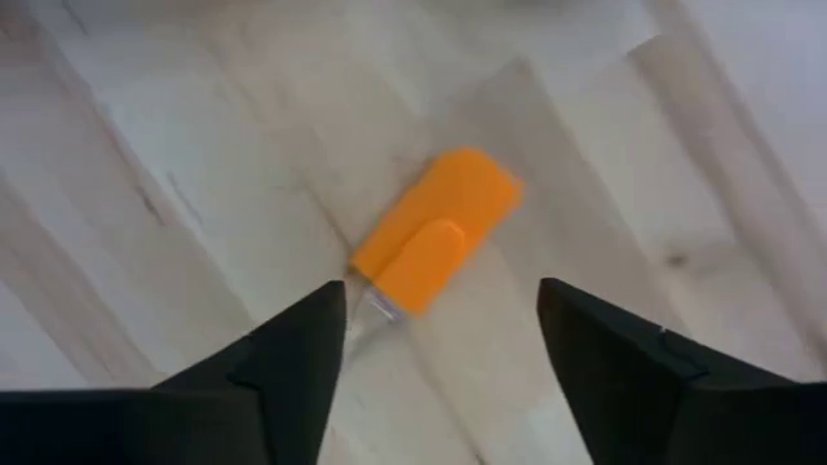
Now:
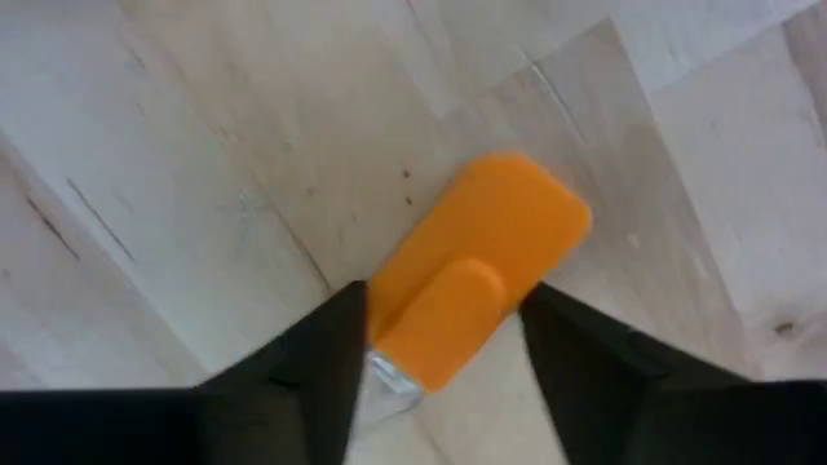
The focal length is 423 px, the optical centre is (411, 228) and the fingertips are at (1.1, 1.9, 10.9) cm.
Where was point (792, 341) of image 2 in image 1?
[685, 271]
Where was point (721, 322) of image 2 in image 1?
[628, 257]
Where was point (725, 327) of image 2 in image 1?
[632, 261]
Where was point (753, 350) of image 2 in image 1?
[658, 277]
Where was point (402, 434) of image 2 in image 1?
[396, 346]
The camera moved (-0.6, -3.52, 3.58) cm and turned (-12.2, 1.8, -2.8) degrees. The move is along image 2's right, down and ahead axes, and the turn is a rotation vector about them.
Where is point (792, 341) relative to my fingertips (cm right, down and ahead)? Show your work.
Match in image 1: (685, 271)
Lens distortion: small
Corrected for the turn = (685, 271) rotated by (12.2, -1.8, 2.8) degrees = (666, 193)
Shift in y = 193 - 341 = -148 px
Pixels from centre = 193 - 228 = -35 px
Depth = (focal length * move down - pixels from centre * move ahead) / shift = (423 * (-3.52) - (-35) * 3.58) / (-148) = (-1488.96 - (-125.3)) / (-148) = -1363.66 / (-148) = 9.2 cm
Right of the camera = (x - centre x) * depth / focal length = (792 - 411) * 9.2 / 423 = 8.3 cm
Down from the camera = (y - centre y) * depth / focal length = (341 - 228) * 9.2 / 423 = 2.5 cm
From the fingertips = (right, down, depth) - fingertips = (8.3, 2.5, 9.2) - (1.1, 1.9, 10.9) = (7.2, 0.6, -1.7) cm
Between the fingers? no
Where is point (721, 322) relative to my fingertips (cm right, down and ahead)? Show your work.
Match in image 1: (628, 257)
Lens distortion: small
Corrected for the turn = (628, 257) rotated by (12.2, -1.8, 2.8) degrees = (613, 177)
Shift in y = 177 - 322 = -145 px
Pixels from centre = 177 - 228 = -51 px
Depth = (focal length * move down - pixels from centre * move ahead) / shift = (423 * (-3.52) - (-51) * 3.58) / (-145) = (-1488.96 - (-182.58)) / (-145) = -1306.38 / (-145) = 9.0 cm
Right of the camera = (x - centre x) * depth / focal length = (721 - 411) * 9.0 / 423 = 6.6 cm
Down from the camera = (y - centre y) * depth / focal length = (322 - 228) * 9.0 / 423 = 2.0 cm
From the fingertips = (right, down, depth) - fingertips = (6.6, 2.0, 9.0) - (1.1, 1.9, 10.9) = (5.5, 0.1, -1.9) cm
Between the fingers? no
